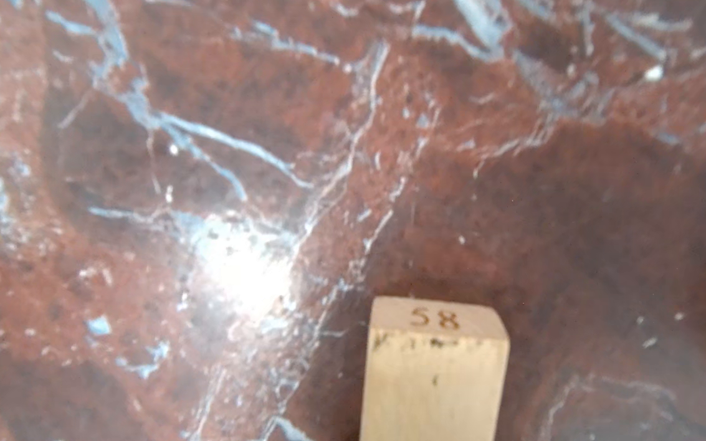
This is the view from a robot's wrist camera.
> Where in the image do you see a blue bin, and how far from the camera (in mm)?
no blue bin in view
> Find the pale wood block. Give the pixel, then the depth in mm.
x=430, y=417, 73 millimetres
